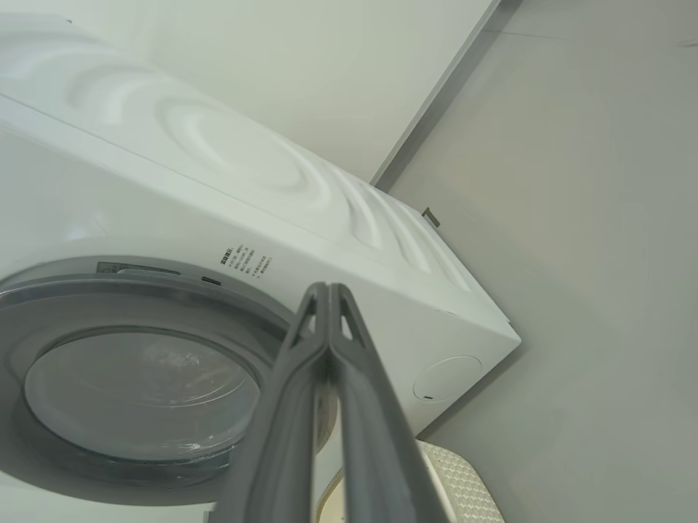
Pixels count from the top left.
The surface at 265,115 has a depth from the camera of 0.82 m.
Checking the surface at 195,61 against the surface at 666,265, the farther from the camera turns out to be the surface at 195,61.
The depth of the surface at 16,158 is 0.23 m.
From the viewpoint of this photo, the surface at 492,415 is 0.49 m away.
The camera is separated from the surface at 537,136 by 0.59 m.
The distance between the lens and the surface at 508,192 is 0.60 m.
